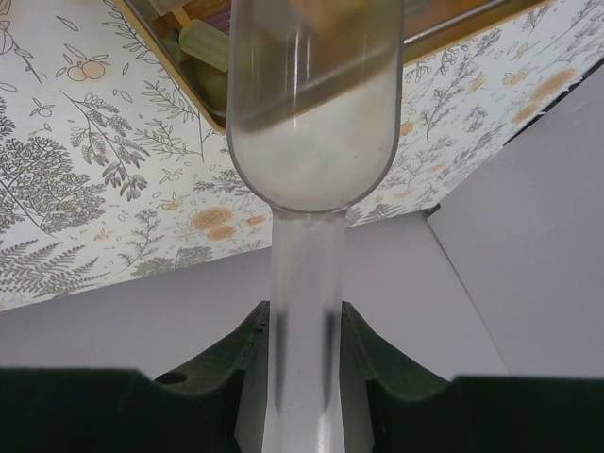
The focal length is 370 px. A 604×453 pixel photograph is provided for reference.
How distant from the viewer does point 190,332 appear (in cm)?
44.6

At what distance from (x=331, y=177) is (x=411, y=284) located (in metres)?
0.497

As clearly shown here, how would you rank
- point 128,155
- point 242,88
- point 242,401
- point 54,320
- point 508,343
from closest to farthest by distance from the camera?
point 242,401 < point 242,88 < point 128,155 < point 54,320 < point 508,343

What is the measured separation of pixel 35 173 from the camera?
0.765 feet

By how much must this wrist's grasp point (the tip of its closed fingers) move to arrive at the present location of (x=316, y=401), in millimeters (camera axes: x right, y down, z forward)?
(6, 34, -35)

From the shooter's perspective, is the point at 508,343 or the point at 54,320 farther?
the point at 508,343

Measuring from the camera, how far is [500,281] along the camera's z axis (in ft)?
1.778

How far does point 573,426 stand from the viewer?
30 mm

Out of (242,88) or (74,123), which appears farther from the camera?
(74,123)

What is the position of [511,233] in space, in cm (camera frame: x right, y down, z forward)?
(29.1, 0.4, 51.3)

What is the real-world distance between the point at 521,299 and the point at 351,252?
0.808ft

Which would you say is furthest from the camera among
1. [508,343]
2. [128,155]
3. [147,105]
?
[508,343]

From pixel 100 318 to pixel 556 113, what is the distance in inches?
23.11

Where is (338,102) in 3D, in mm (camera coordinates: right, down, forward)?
(10, -35, 100)

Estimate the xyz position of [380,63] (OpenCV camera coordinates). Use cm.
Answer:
(2.1, -4.6, 10.1)

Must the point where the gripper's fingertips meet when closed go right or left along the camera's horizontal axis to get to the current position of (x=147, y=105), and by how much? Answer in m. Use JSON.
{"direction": "left", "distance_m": 0.089}

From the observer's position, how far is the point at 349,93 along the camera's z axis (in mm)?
100

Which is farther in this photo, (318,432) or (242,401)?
(318,432)

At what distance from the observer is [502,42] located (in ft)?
0.893

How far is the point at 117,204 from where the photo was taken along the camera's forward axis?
0.300 m

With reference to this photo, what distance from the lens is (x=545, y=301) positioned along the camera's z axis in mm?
487

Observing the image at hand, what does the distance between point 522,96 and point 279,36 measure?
1.157ft

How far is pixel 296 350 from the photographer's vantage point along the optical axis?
0.374 ft

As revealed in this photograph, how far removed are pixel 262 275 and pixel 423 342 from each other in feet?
0.823

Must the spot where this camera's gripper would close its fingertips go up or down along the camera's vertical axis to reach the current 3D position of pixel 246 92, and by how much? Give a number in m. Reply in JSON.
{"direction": "up", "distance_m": 0.056}

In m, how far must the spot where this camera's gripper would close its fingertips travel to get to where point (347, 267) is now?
0.401

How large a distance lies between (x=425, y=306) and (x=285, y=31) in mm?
526
